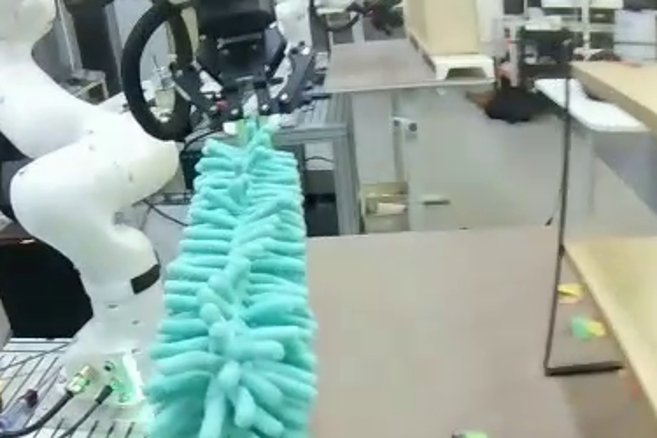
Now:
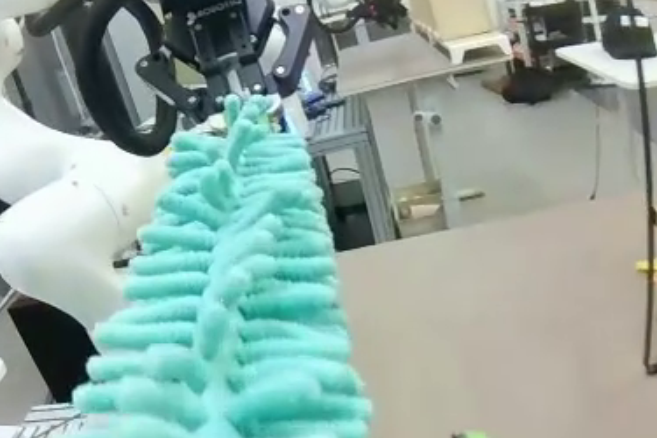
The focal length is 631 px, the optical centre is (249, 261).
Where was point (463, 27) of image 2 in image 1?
[452, 45]
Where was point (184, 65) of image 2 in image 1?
[208, 77]
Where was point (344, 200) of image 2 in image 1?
[316, 188]
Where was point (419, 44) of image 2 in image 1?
[409, 52]
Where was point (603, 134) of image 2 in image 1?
[573, 161]
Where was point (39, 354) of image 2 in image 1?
[4, 289]
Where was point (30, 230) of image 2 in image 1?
[51, 185]
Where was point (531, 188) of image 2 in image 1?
[495, 203]
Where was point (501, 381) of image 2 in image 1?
[425, 364]
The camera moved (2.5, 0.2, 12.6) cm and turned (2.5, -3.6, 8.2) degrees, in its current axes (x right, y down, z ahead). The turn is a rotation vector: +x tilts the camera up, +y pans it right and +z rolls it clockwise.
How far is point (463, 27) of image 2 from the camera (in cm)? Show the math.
In image 1: (452, 45)
Lens distortion: too large to triangulate
Estimated depth ≈ 191.8 cm
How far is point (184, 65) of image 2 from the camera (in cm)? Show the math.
In image 1: (208, 77)
Lens distortion: too large to triangulate
Estimated depth ≈ 43.3 cm
